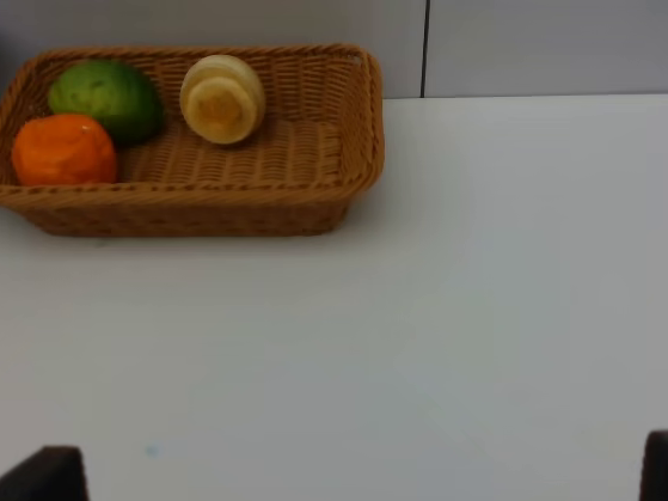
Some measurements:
How far left or right should I steer the arm to line up with the light orange-brown wicker basket at x=187, y=209? Answer in centimetres. Roughly is fine. Format: JSON Positive means left. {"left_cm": 11}
how much further does the gripper need to advance to be level with the light orange-brown wicker basket at x=187, y=209
Answer in centimetres. Roughly is fine. Format: JSON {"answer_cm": 40}
